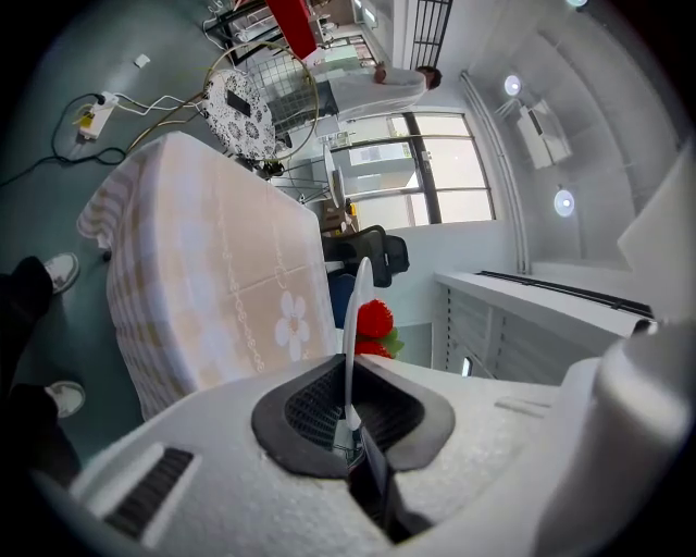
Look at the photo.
**From where this photo was taken, how far away is the surface at [450, 297]? Report lengths in m.**
3.46 metres from the camera.

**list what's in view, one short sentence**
A table with a checked floral cloth, a round patterned table, a power strip with cables, office chairs, windows, ceiling lights, red objects, two people and part of the gripper.

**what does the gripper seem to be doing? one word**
Holding

**Which has more distance from the camera: the surface at [293, 134] or the point near [373, 322]?**
The surface at [293, 134].

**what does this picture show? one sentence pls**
A sideways fisheye view from a gripper holding a thin pale object next to a cloth-covered table in a bright room with people nearby.

